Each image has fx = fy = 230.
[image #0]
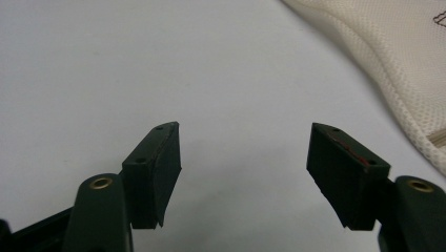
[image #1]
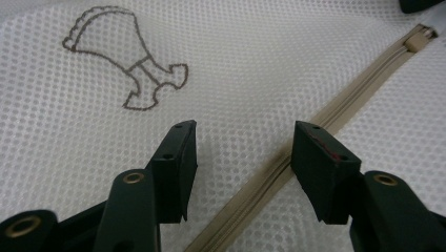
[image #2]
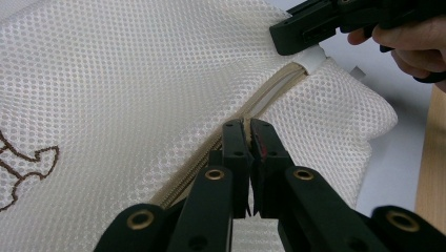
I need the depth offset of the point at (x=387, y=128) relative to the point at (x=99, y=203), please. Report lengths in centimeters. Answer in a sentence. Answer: The point at (x=387, y=128) is more remote from the camera than the point at (x=99, y=203) by 6.4 cm.
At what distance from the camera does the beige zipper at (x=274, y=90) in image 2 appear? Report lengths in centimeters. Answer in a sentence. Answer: The range from the camera to the beige zipper at (x=274, y=90) in image 2 is 14.8 cm.
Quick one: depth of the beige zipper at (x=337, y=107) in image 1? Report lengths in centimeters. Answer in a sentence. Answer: Judging by eye, the beige zipper at (x=337, y=107) in image 1 is 12.5 cm from the camera.
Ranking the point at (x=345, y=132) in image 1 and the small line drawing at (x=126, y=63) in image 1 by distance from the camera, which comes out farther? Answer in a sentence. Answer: Comparing how far the point at (x=345, y=132) in image 1 and the small line drawing at (x=126, y=63) in image 1 are from the camera, the farther is the small line drawing at (x=126, y=63) in image 1.
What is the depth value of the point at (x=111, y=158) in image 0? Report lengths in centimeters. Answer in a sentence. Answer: The distance from the camera to the point at (x=111, y=158) in image 0 is 13.5 cm.
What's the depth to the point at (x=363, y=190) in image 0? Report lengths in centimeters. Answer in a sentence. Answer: The camera sees the point at (x=363, y=190) in image 0 at a depth of 6.9 cm.
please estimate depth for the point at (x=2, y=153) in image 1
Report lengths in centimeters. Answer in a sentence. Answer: In camera coordinates, the point at (x=2, y=153) in image 1 has a depth of 10.0 cm.
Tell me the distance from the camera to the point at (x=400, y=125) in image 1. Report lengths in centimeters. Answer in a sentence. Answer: The point at (x=400, y=125) in image 1 has a depth from the camera of 11.7 cm.
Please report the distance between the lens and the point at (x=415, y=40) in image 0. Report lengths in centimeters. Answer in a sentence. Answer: The depth at the point at (x=415, y=40) in image 0 is 25.7 cm.
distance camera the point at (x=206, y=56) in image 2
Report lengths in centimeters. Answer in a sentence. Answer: The range from the camera to the point at (x=206, y=56) in image 2 is 17.6 cm.
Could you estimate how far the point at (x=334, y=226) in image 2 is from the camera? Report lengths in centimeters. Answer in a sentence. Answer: The z-distance from the camera to the point at (x=334, y=226) in image 2 is 5.1 cm.
